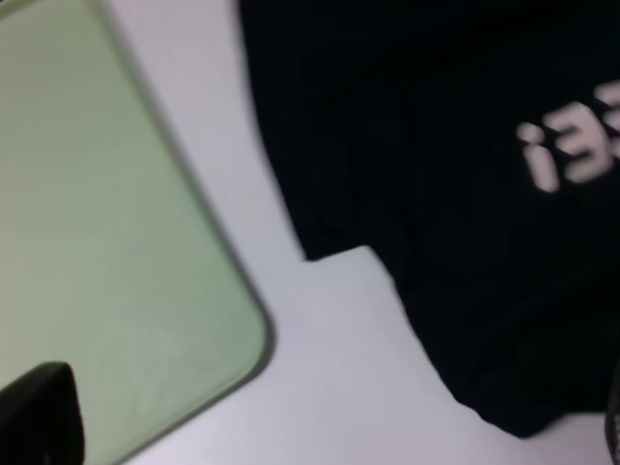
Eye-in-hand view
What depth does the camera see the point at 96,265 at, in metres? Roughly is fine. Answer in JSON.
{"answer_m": 0.48}
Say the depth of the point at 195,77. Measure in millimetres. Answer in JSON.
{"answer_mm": 527}
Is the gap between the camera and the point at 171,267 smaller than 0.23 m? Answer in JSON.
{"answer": false}
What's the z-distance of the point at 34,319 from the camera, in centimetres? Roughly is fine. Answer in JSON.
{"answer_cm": 48}
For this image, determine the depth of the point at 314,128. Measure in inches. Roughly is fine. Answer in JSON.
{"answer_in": 20}
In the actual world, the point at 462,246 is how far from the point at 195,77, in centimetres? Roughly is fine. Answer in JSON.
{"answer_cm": 25}
